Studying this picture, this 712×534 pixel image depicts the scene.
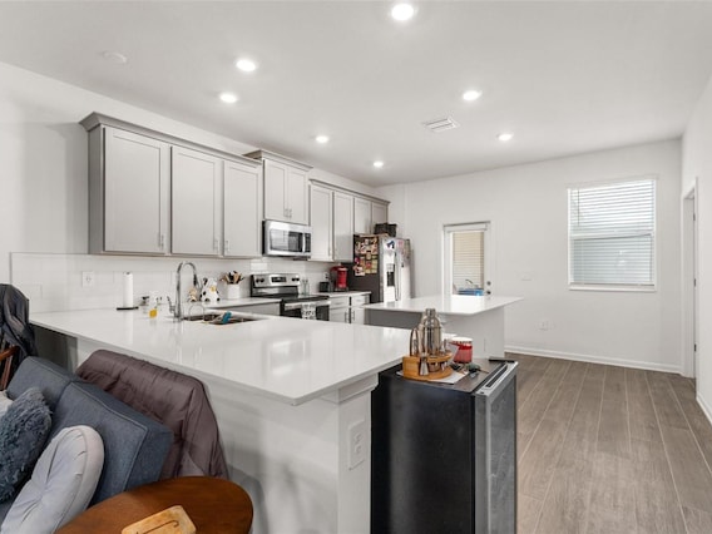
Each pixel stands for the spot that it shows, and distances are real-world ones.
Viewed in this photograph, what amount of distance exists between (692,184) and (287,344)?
4.20 m

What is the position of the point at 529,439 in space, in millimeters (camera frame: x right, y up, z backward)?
(1238, -1227, -2633)

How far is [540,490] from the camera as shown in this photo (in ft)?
6.65

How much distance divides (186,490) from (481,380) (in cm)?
98

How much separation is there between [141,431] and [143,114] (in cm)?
334

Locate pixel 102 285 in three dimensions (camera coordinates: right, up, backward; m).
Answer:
(-2.19, -0.16, -3.28)

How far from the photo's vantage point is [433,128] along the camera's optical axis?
3.93m

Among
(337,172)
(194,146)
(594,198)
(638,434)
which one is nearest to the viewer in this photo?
(638,434)

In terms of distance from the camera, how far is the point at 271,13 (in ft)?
7.26

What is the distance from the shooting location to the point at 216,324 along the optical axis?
92.2 inches

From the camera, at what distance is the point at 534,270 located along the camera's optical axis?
5.22 meters

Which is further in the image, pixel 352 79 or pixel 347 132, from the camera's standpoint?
pixel 347 132

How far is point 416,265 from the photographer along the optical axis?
20.9ft

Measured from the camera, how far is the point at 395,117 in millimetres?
3678

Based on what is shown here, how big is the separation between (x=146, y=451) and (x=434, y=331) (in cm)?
95

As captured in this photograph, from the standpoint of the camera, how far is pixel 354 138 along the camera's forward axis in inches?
169

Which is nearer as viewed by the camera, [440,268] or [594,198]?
[594,198]

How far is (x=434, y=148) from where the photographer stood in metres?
4.62

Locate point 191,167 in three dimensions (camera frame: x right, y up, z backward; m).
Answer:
(-1.57, 0.95, -3.59)

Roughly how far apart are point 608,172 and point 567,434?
357 centimetres

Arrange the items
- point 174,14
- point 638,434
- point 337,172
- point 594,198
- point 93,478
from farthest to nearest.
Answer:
point 337,172, point 594,198, point 638,434, point 174,14, point 93,478

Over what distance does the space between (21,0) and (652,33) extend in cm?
378
